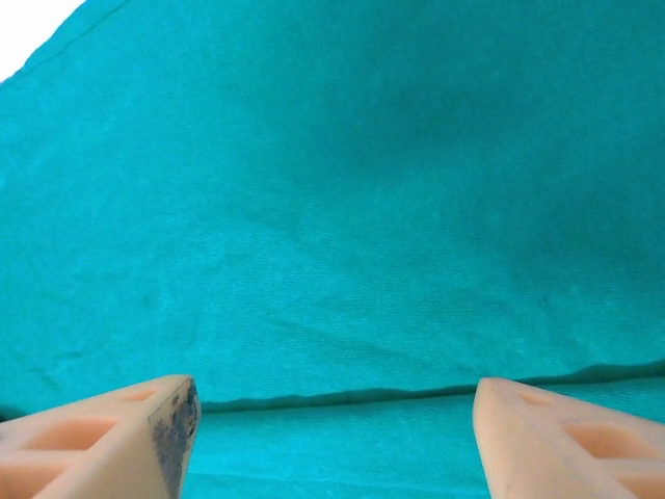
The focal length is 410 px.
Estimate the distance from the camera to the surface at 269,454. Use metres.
The surface at 269,454 appears at a camera distance of 0.182 m.

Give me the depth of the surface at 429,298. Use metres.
The depth at the surface at 429,298 is 0.138 m.

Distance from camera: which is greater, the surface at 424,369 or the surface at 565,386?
In this photo, of the surface at 424,369 and the surface at 565,386, the more distant one is the surface at 424,369.

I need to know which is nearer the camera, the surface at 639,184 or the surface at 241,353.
Of the surface at 639,184 and the surface at 241,353, the shallower in depth is the surface at 639,184.

